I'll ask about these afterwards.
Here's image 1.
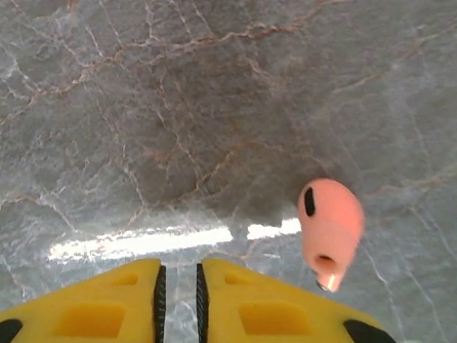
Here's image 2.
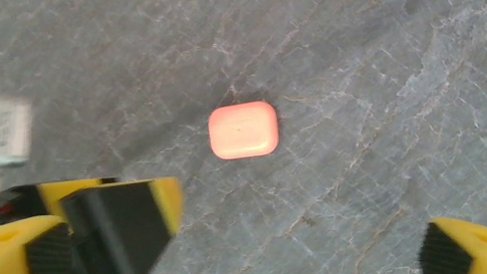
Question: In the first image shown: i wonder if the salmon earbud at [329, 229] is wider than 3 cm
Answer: no

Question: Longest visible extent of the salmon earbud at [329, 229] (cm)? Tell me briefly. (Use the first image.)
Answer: Estimated 2.7 cm.

